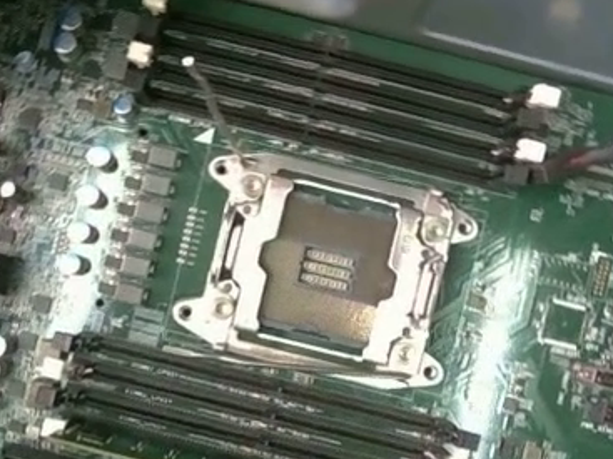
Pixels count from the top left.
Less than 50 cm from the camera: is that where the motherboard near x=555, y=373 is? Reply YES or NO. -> YES
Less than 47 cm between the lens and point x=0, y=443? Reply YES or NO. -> YES
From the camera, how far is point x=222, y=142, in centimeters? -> The distance between the lens and point x=222, y=142 is 25.2 cm.
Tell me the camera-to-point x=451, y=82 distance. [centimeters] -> The range from the camera to point x=451, y=82 is 25.8 cm.
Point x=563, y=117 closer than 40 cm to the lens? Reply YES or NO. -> YES
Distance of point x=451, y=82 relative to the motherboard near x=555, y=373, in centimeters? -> The Euclidean distance from the motherboard near x=555, y=373 to point x=451, y=82 measures 11.7 cm.
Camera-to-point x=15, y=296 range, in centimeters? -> The depth of point x=15, y=296 is 24.0 cm.
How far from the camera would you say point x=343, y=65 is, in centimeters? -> Point x=343, y=65 sits 25.4 cm from the camera.
